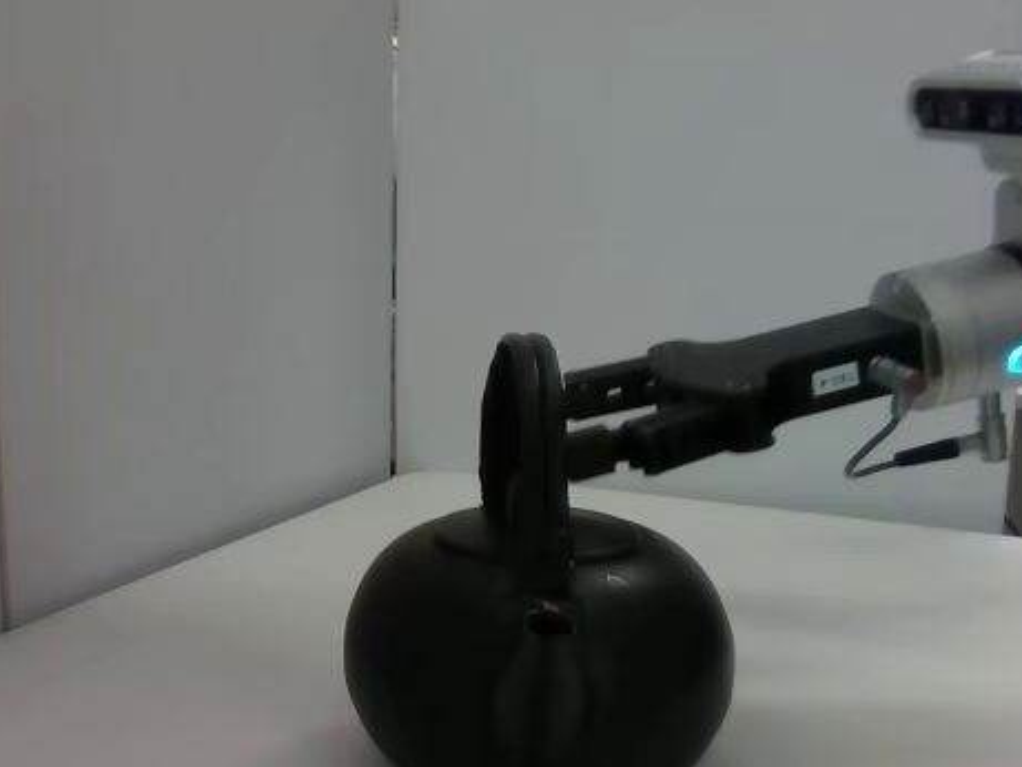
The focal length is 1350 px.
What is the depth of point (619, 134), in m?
0.86
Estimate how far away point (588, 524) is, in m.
0.46
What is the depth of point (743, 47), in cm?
81.2
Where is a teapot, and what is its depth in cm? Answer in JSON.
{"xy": [539, 650], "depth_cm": 40.8}
